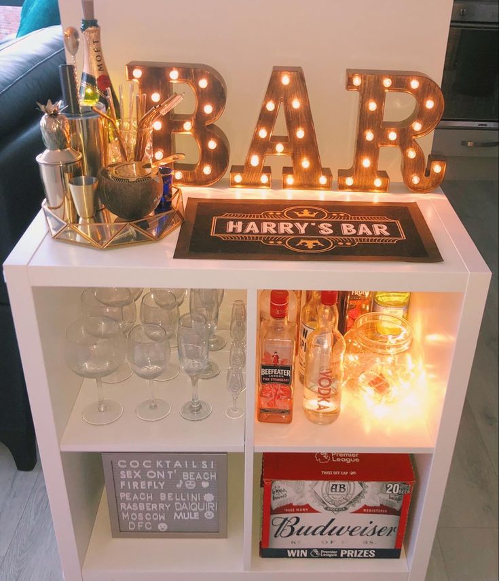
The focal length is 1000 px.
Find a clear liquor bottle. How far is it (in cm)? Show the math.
Pixel: (276, 362)
Endpoints: (273, 422), (279, 290)
Span in the image = sqrt((279 - 273)**2 + (422 - 290)**2) = 132 px
Physical span ~ 24.7 cm
Distance = focal length * physical span / span in the image = 1000 * 24.7 / 132 = 187.1 cm
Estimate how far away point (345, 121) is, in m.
1.965
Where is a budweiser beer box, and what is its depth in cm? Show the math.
Pixel: (335, 504)
Endpoints: (264, 510), (409, 500)
Span in the image = sqrt((409 - 264)**2 + (510 - 500)**2) = 145 px
Physical span ~ 29.0 cm
Distance = focal length * physical span / span in the image = 1000 * 29.0 / 145 = 200.0 cm
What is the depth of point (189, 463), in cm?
197.0
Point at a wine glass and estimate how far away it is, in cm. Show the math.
Pixel: (96, 360)
Endpoints: (91, 317), (104, 424)
Span in the image = sqrt((104 - 91)**2 + (424 - 317)**2) = 108 px
Physical span ~ 20.3 cm
Distance = focal length * physical span / span in the image = 1000 * 20.3 / 108 = 188.0 cm
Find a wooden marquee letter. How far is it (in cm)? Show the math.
Pixel: (284, 145)
Endpoints: (283, 187), (290, 66)
Span in the image = sqrt((290 - 283)**2 + (187 - 66)**2) = 121 px
Physical span ~ 23.0 cm
Distance = focal length * physical span / span in the image = 1000 * 23.0 / 121 = 190.1 cm
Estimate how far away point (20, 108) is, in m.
2.206
